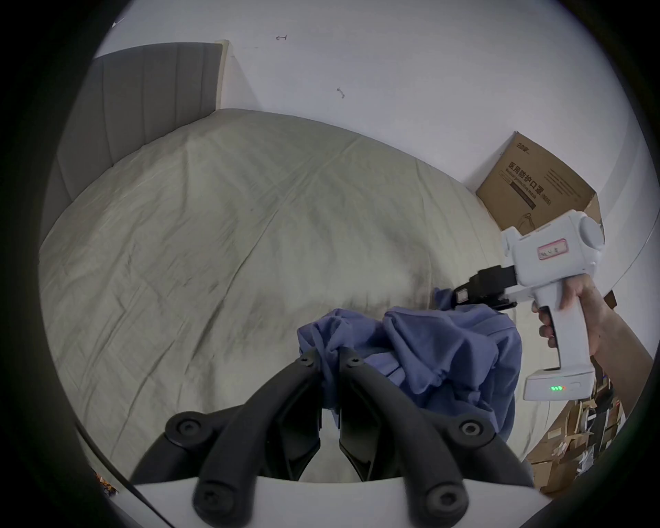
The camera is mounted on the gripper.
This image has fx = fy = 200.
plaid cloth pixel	Not visible
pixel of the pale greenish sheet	column 221, row 229
